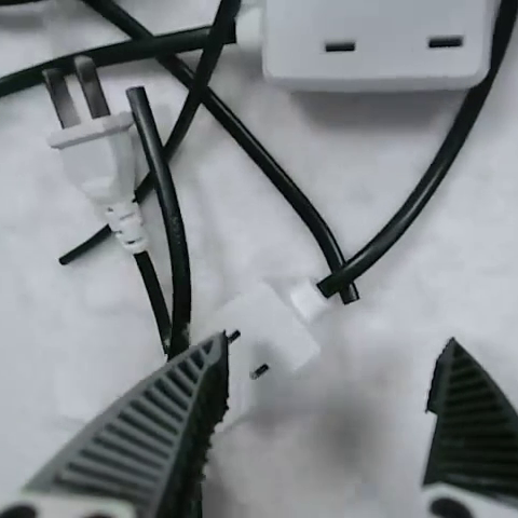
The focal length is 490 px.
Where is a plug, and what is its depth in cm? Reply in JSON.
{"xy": [96, 146], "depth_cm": 13.3}
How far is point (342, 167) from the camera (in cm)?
13.5
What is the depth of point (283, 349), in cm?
13.6
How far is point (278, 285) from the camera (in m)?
0.151
